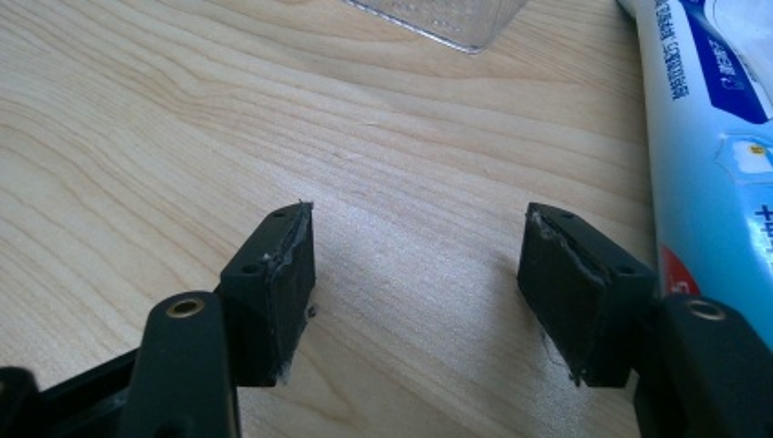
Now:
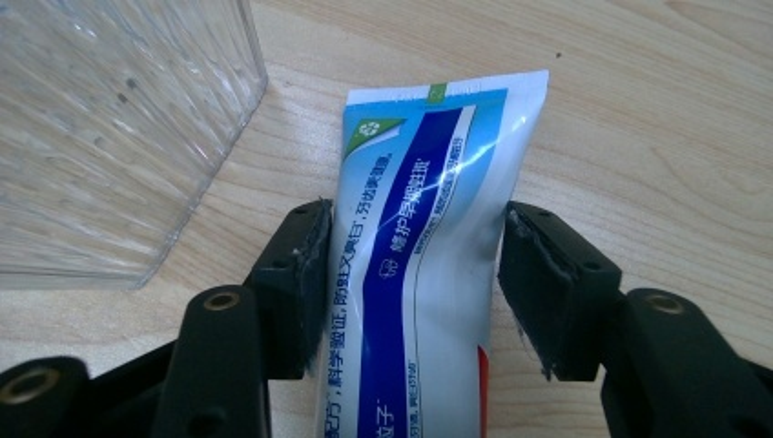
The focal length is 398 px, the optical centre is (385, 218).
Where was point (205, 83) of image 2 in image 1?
out of view
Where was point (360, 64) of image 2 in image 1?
out of view
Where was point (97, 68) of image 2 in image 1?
out of view
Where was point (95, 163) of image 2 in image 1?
out of view
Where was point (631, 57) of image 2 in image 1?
out of view
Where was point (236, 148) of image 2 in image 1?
out of view
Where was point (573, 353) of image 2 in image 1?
on the gripper
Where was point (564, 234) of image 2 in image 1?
on the gripper
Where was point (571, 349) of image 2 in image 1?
on the gripper
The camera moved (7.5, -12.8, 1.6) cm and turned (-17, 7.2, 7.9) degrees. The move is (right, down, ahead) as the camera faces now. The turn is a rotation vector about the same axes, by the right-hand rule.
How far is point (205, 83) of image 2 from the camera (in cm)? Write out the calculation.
Same point in image 1: out of view, so can't triangulate
Estimated depth ≈ 9.4 cm
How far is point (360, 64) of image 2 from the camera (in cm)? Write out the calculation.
Same point in image 1: out of view, so can't triangulate
Estimated depth ≈ 13.3 cm
